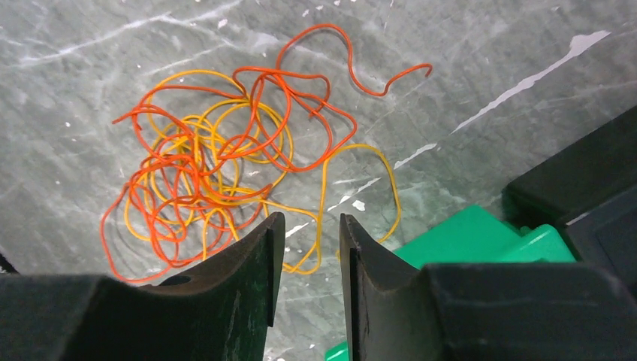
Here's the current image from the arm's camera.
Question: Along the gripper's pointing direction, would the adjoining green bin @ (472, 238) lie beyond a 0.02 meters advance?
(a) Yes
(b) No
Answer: b

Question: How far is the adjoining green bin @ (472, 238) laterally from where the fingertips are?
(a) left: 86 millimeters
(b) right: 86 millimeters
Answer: b

